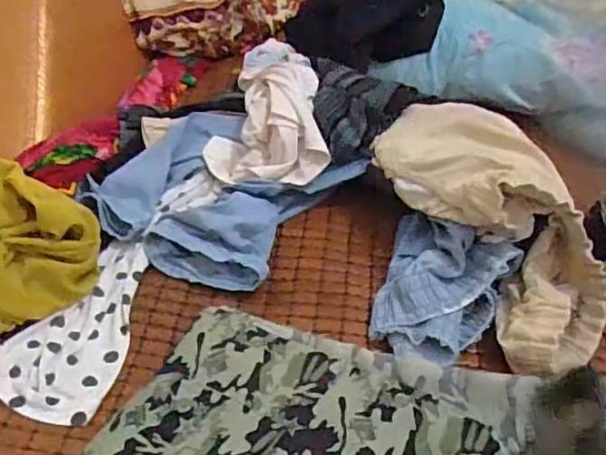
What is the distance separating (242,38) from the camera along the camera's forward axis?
43.46 inches

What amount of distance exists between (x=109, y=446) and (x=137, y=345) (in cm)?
12.7

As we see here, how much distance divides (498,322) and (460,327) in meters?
0.041

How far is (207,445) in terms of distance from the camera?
1.634ft

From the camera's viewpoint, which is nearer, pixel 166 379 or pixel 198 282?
pixel 166 379

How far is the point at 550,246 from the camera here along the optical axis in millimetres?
650

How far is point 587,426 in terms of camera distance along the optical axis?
1.216ft

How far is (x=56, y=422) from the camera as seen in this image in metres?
0.527

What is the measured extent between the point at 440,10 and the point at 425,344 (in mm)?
634

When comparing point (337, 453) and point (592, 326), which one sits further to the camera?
point (592, 326)

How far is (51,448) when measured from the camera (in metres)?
0.511

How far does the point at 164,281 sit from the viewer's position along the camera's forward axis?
2.207 ft

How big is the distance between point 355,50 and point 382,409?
68.5cm

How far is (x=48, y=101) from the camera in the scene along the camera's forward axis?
2.480 feet

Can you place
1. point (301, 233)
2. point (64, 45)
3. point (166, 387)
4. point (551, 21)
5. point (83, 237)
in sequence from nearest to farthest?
point (166, 387) → point (83, 237) → point (301, 233) → point (64, 45) → point (551, 21)

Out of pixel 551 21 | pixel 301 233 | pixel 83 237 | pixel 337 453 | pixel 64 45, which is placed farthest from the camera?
pixel 551 21

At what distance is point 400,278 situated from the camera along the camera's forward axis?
62.1 cm

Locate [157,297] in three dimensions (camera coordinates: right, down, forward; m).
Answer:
(-0.156, 0.075, 0.657)

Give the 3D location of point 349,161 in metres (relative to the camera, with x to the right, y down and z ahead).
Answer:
(0.056, -0.080, 0.744)

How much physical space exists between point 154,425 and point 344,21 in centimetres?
75.6

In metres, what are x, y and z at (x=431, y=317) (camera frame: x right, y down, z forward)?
(0.123, 0.086, 0.589)

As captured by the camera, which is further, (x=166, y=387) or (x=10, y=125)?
(x=10, y=125)

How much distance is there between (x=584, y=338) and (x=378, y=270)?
22.1 centimetres
